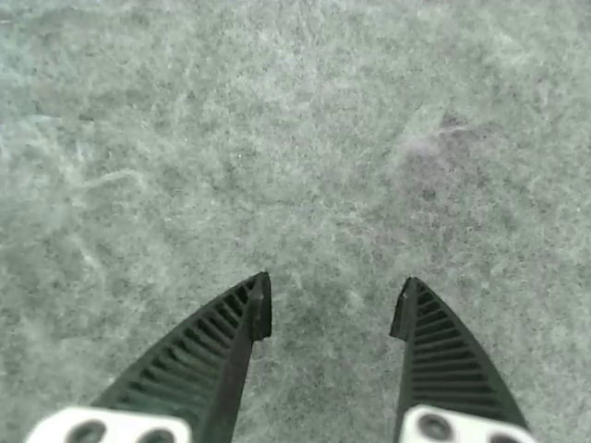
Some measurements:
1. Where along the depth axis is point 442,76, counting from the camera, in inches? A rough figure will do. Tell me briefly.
6in, roughly.
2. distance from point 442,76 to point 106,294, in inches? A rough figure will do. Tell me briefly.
5in
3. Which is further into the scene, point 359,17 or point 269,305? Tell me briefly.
Looks like point 359,17.
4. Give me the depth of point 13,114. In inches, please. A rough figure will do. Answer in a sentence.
Point 13,114 sits about 5in away.
